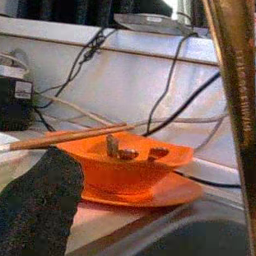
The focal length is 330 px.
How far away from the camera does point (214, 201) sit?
1.512ft

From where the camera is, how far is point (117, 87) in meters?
0.65

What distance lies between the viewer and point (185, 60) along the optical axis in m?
0.57

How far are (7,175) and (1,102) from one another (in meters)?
0.43

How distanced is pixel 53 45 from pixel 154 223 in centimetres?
51.3

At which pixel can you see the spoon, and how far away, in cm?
(237,96), 8.7 cm

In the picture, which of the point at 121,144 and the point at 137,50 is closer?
the point at 121,144

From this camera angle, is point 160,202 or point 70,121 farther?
point 70,121

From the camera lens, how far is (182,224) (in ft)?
1.25

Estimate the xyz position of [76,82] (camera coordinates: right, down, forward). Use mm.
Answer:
(-106, -92, 701)

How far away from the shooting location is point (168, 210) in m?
0.40

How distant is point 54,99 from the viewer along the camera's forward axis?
717mm

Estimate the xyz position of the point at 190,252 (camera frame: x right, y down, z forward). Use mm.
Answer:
(76, 153, 393)

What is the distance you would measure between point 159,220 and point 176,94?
0.866 feet

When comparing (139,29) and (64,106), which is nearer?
(139,29)

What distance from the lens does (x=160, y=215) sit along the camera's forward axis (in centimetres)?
38.4

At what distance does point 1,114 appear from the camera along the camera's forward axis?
671 mm

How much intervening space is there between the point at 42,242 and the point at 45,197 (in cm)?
1.0
